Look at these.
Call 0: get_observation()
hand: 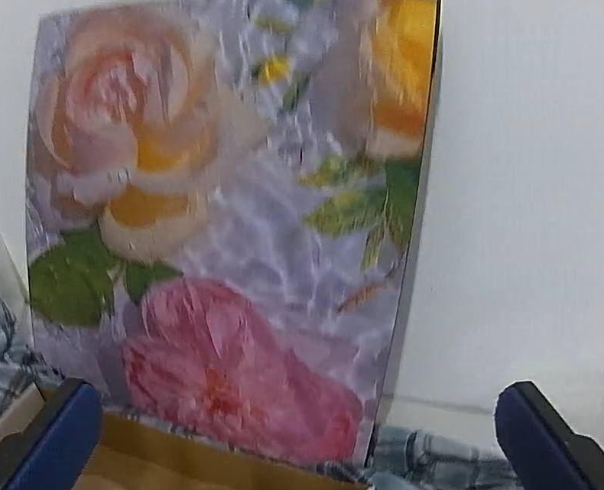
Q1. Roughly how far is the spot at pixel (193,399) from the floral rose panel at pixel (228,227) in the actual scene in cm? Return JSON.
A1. {"result_cm": 12.7}

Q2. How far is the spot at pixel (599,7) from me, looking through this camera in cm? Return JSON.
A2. {"result_cm": 20.7}

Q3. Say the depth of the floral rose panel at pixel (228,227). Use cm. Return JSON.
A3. {"result_cm": 27.4}

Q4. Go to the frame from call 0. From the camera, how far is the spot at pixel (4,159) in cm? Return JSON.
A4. {"result_cm": 37.5}

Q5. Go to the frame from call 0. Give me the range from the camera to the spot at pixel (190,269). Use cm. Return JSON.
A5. {"result_cm": 28.8}

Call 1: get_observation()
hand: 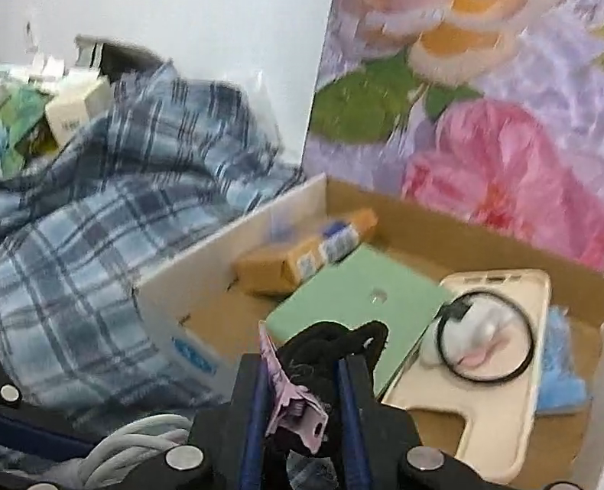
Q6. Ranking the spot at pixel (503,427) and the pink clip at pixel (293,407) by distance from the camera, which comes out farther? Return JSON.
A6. {"result": "spot at pixel (503,427)"}

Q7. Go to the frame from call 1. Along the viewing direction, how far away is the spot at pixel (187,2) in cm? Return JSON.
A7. {"result_cm": 54.2}

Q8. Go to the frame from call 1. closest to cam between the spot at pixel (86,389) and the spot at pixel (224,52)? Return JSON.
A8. {"result": "spot at pixel (86,389)"}

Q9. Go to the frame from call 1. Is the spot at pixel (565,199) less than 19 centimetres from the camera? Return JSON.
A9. {"result": false}

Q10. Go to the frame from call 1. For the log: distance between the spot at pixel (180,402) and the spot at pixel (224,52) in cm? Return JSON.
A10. {"result_cm": 45.0}

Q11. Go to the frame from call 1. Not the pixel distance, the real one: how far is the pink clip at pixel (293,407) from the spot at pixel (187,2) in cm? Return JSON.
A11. {"result_cm": 57.9}

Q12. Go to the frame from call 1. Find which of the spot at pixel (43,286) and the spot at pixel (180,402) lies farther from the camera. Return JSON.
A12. {"result": "spot at pixel (43,286)"}

